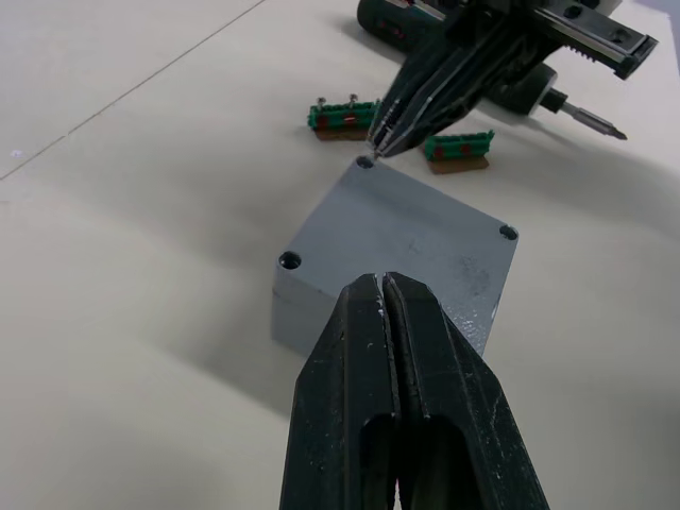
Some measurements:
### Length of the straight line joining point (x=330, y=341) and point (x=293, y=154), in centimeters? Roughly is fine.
23 cm

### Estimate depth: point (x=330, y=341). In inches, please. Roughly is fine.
3 in

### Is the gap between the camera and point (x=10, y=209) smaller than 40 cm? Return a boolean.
true

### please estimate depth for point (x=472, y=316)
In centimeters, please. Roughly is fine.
16 cm

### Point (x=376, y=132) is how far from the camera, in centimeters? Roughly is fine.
19 cm

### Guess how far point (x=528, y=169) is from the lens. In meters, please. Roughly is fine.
0.31 m

